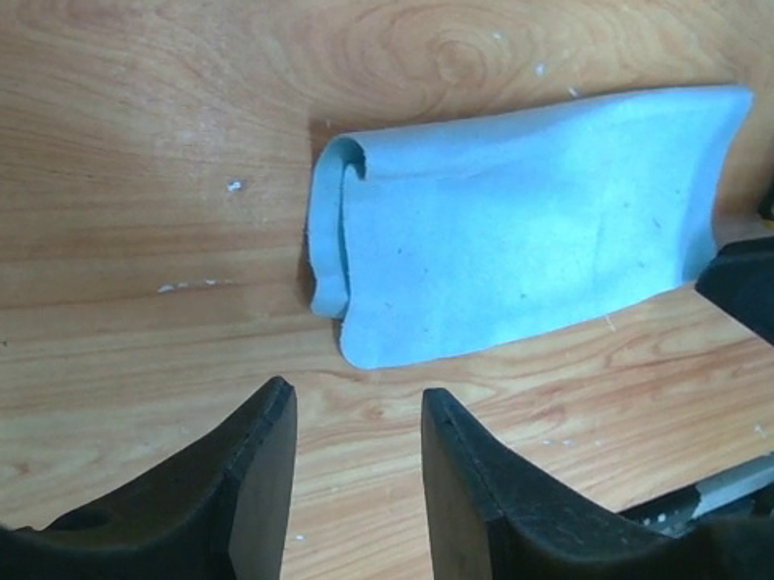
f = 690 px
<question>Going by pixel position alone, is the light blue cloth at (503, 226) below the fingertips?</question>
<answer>No.</answer>
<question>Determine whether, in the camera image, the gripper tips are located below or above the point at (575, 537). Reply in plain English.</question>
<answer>The gripper tips appear above the point at (575, 537) in the camera image.</answer>
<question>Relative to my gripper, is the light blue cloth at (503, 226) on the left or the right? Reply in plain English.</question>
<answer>From the hand's current position, the light blue cloth at (503, 226) is to the right.</answer>
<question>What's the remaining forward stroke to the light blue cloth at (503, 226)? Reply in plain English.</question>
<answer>The light blue cloth at (503, 226) lies ahead of the gripper tips, along the gripper axis, by 5.5 centimetres.</answer>
